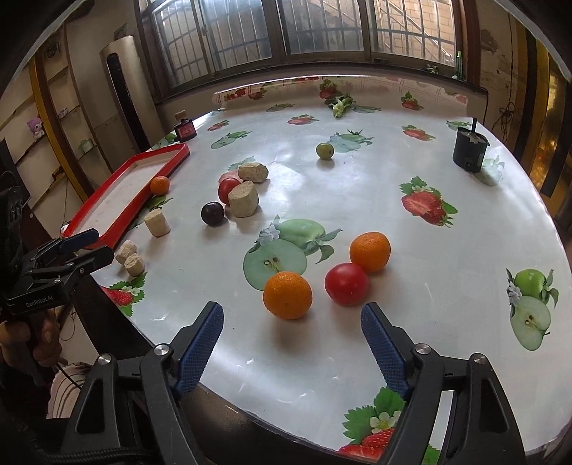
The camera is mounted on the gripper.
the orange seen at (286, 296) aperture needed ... 34 mm
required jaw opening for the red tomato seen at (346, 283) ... 30 mm
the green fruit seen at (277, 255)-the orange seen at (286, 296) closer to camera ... The orange
